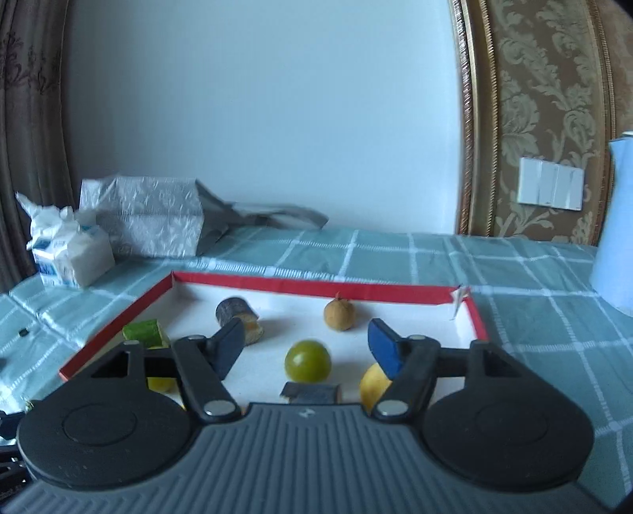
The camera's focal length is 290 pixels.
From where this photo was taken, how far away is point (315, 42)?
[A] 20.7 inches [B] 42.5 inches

[A] 20.7 inches

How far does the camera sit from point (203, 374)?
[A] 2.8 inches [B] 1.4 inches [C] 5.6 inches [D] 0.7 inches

[A] 2.8 inches

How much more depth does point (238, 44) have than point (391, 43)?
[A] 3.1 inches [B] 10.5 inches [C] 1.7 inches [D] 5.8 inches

[A] 3.1 inches

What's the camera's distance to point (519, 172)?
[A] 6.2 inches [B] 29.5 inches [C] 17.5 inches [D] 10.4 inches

[C] 17.5 inches

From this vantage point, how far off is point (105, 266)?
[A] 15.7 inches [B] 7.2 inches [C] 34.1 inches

[A] 15.7 inches

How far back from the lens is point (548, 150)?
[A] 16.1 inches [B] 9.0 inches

[A] 16.1 inches

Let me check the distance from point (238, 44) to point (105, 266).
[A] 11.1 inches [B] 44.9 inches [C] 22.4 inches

[C] 22.4 inches

